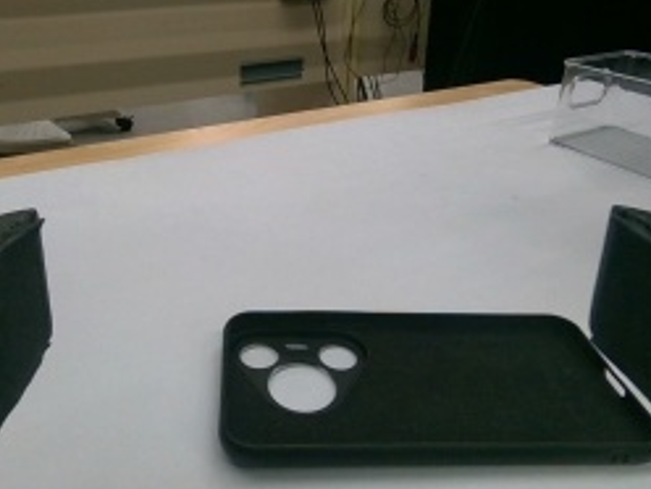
[request] Determine the length of the black phone case at (468, 387).
[reply] 17.3cm.
[request] What distance separates the black phone case at (468, 387) from the camera?
[reply] 24.2cm.
